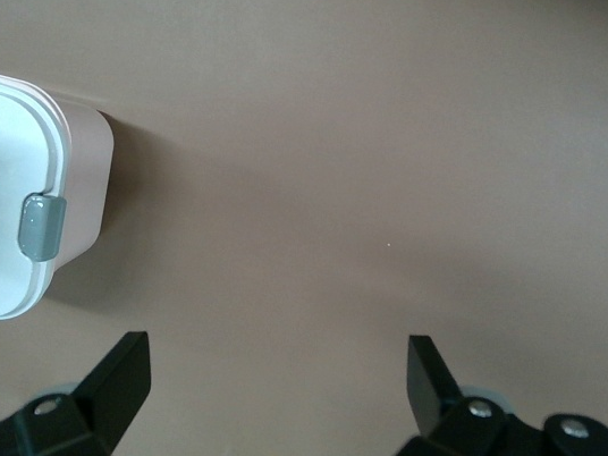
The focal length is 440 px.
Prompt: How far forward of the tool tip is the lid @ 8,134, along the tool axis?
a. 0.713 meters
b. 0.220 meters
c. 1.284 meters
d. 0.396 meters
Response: b

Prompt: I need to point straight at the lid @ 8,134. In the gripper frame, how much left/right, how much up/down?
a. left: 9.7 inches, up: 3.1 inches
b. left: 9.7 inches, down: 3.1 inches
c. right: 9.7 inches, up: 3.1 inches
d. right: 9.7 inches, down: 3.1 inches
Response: a

